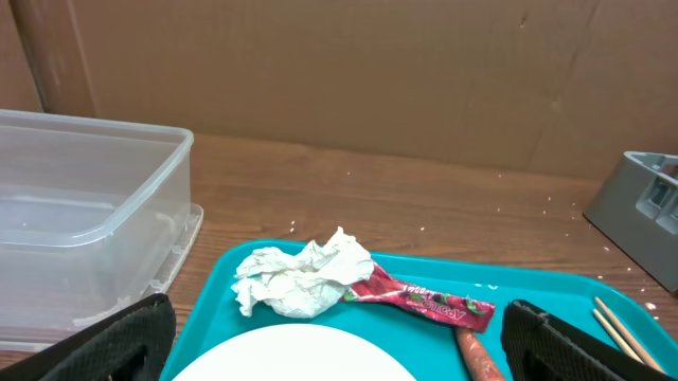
Camera-to-crumpled napkin located at [302, 277] range? Use cm.
=> 27.6 centimetres or so.
Which one is deeper in the image, the red wrapper located at [429, 305] or the point at [190, 113]?
=> Probably the point at [190, 113].
Check if the point at [555, 143] is closer to camera than the point at [342, 249].
=> No.
Please determine whether the point at [150, 171] is closer to the camera than the point at [326, 54].
=> Yes.
